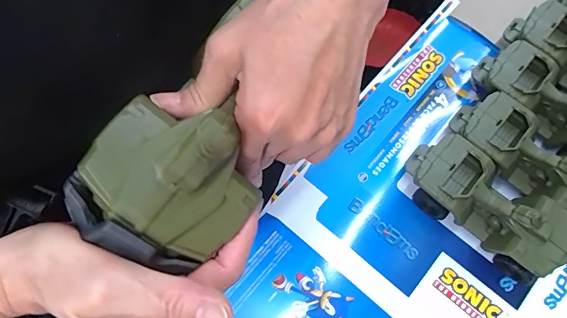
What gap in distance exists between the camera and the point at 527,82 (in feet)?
1.583

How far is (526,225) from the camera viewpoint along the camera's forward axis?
1.273 ft

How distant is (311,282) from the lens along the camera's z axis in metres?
0.460

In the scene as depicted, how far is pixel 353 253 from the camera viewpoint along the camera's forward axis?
0.467 meters

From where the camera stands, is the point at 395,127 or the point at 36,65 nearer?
the point at 36,65

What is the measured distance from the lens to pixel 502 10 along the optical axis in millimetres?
775

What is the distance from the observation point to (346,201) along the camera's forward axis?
489 millimetres

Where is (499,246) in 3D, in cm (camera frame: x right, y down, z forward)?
(23.1, 9.3, 40.7)

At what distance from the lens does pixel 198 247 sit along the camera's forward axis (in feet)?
0.657

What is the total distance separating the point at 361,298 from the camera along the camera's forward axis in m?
0.449

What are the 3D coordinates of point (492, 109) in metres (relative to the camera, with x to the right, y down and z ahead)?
(0.244, -0.058, 0.446)

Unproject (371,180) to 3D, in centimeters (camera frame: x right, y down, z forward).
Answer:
(11.2, 2.7, 49.4)

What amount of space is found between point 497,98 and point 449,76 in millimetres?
94

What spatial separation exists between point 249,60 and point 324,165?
1.086 feet

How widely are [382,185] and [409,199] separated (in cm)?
3.7

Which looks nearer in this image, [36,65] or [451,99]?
[36,65]

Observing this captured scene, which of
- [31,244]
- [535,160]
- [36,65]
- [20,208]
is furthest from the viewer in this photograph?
[535,160]

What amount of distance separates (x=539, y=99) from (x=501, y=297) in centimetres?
24.0

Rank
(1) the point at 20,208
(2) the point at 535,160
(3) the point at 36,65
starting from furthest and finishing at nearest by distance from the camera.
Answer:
(2) the point at 535,160 > (1) the point at 20,208 > (3) the point at 36,65

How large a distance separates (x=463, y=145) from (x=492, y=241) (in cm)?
11.1

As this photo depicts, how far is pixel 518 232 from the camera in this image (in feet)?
1.296

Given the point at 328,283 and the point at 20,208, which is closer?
the point at 20,208

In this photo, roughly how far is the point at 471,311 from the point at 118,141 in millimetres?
421
